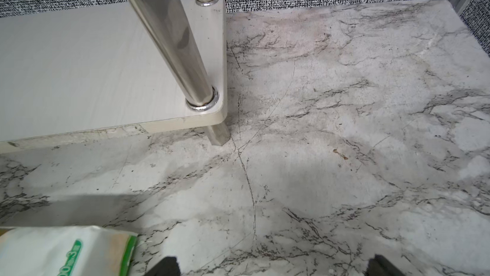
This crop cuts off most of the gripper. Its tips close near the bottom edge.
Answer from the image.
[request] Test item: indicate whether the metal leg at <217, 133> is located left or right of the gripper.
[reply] left
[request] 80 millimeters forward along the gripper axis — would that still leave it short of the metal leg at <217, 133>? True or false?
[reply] true
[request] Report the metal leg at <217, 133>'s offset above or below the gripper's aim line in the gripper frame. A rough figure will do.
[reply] up: 9 millimeters
